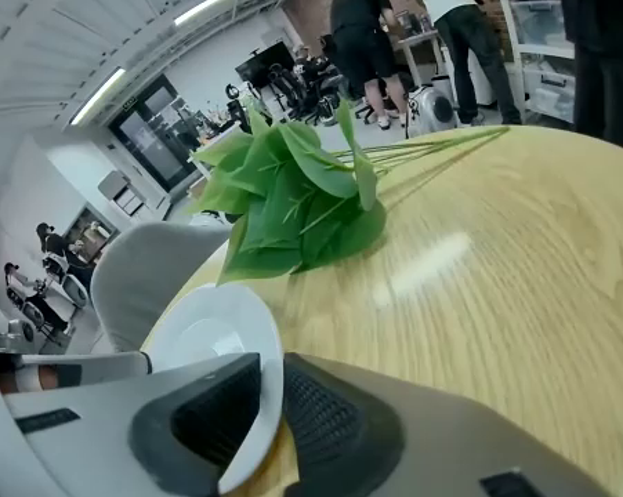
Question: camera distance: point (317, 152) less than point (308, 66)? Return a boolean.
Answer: true

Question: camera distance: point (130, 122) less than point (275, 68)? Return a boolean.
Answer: false

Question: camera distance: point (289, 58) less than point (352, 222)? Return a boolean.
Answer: false

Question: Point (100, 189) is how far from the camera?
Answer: 1.95 metres

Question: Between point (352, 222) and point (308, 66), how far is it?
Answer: 3.68 metres

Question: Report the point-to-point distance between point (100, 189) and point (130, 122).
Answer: 2.37 metres

